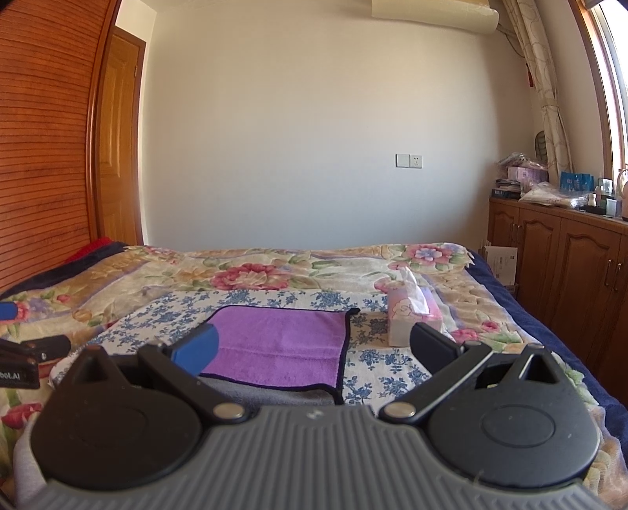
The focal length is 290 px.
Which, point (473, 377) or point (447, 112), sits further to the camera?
point (447, 112)

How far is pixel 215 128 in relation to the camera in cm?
173.2

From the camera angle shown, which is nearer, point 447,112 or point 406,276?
point 406,276

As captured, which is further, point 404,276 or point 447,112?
point 447,112

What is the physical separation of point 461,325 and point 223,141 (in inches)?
69.52

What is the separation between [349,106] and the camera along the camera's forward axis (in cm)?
163.0

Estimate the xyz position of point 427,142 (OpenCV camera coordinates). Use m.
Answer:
(0.701, -0.722, 1.633)

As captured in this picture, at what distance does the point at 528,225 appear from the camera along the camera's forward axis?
121.3 centimetres

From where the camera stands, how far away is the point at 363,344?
0.470 m

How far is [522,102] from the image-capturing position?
1.447 metres

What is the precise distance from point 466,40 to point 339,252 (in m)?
1.792

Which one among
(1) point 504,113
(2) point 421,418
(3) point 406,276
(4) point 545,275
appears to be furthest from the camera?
(1) point 504,113

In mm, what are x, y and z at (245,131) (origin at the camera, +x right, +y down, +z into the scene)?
(-454, -812, 1724)

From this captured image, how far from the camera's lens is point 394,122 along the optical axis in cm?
162.7

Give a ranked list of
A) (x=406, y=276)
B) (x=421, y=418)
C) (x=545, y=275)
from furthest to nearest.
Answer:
(x=545, y=275) > (x=406, y=276) > (x=421, y=418)

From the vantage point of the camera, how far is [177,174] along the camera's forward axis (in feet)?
6.019

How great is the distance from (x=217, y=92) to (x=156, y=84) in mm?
574

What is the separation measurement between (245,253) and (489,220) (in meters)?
1.557

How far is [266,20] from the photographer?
149.5 centimetres

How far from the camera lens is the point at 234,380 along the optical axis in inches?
14.02

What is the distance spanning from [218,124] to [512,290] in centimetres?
207.1

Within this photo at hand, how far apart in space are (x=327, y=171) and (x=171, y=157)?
1.119 m

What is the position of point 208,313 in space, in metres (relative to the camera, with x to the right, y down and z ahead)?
(-0.233, 0.122, 0.593)
